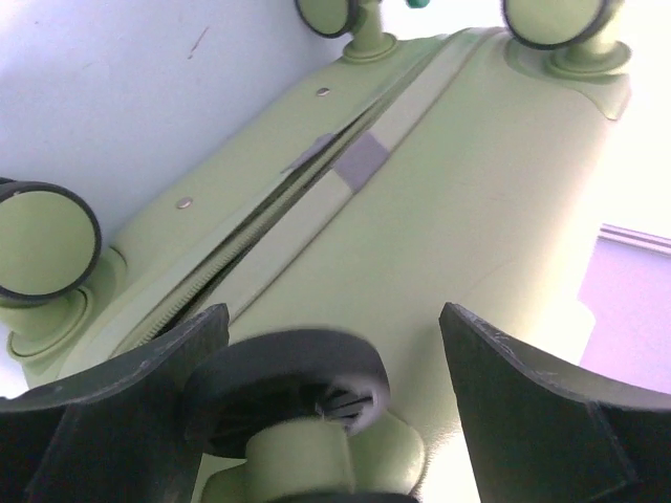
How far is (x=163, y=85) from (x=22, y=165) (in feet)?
0.311

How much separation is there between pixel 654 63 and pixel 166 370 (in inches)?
26.09

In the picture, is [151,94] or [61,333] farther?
[151,94]

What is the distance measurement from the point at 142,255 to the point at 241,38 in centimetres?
17.8

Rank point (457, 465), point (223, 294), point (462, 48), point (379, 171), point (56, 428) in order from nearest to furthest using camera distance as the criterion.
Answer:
point (56, 428) → point (457, 465) → point (223, 294) → point (379, 171) → point (462, 48)

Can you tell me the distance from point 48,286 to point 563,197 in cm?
26.8

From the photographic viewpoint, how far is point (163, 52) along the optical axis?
248 mm

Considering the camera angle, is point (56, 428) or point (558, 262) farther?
point (558, 262)

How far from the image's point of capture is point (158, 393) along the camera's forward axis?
9.3 centimetres

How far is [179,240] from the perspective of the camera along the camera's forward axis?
216 millimetres

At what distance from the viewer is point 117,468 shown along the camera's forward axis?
0.079 metres

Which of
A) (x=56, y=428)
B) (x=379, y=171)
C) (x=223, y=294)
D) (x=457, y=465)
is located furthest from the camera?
(x=379, y=171)

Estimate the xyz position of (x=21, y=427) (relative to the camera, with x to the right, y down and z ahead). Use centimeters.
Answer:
(-4.7, 2.5, 5.8)

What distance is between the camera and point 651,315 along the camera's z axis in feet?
2.788

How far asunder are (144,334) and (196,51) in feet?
0.648

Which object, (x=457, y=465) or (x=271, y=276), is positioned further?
(x=271, y=276)

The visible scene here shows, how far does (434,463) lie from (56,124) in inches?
9.95

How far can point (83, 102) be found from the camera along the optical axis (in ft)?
0.728

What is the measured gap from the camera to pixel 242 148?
0.888ft

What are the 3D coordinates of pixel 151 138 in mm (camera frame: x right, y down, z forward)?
(-121, -78, 257)

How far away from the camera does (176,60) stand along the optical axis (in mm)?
256

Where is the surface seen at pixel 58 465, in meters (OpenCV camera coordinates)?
(-0.045, 0.034, 0.064)

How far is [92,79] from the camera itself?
222mm
